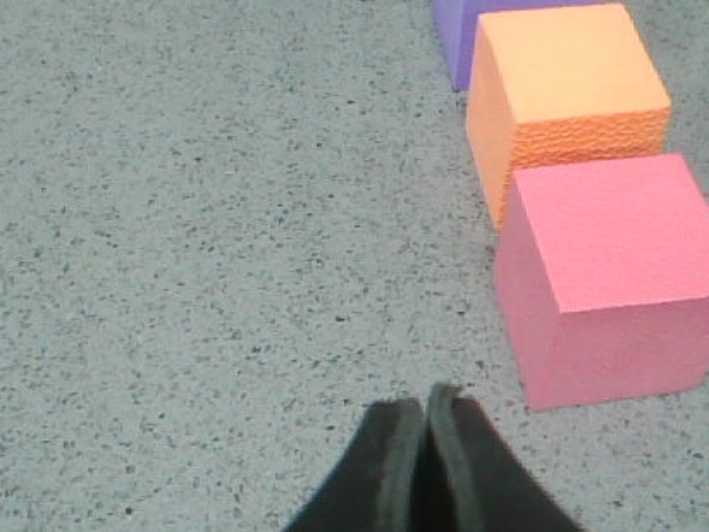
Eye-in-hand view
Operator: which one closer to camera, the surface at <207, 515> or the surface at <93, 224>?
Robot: I'd say the surface at <207, 515>.
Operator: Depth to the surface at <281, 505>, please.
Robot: That's 27 cm.
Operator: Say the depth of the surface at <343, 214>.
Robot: Maybe 34 cm.
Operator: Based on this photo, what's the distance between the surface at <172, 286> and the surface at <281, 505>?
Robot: roughly 10 cm
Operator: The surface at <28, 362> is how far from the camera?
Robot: Maybe 30 cm.
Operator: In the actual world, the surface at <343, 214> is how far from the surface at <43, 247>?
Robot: Estimated: 11 cm.
